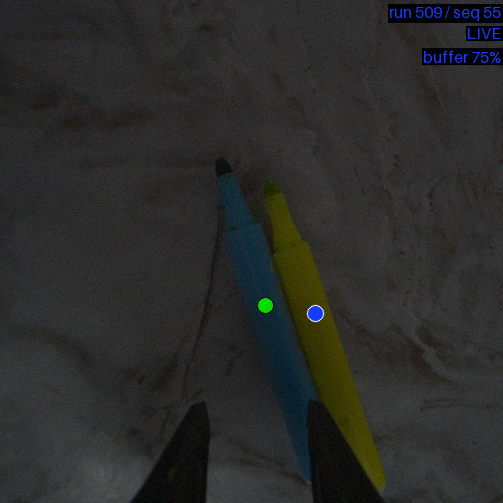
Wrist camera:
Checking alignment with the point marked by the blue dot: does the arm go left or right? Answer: right
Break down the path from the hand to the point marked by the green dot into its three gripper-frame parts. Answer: right by 0.002m, up by 0.023m, forward by 0.028m
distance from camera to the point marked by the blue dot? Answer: around 0.112m
